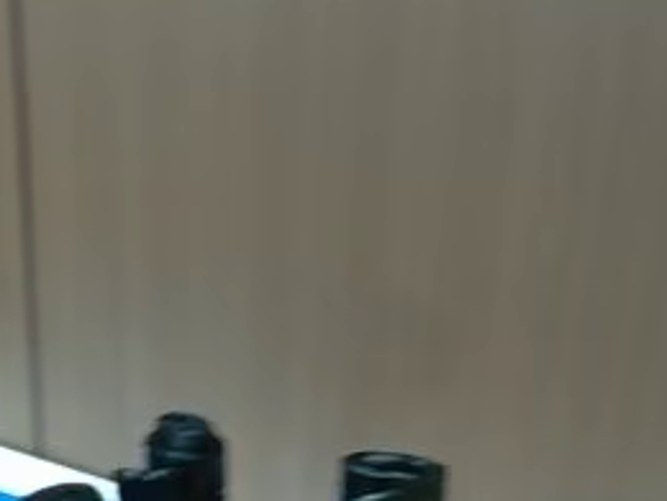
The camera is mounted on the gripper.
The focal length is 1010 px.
**What is the distance between the camera and the surface at (273, 304)? Round it.**
approximately 65 cm

**What is the distance between the camera and the surface at (545, 294)? Round it.**
approximately 58 cm

**What is the distance between the camera and the surface at (411, 178)? Round it.**
approximately 59 cm

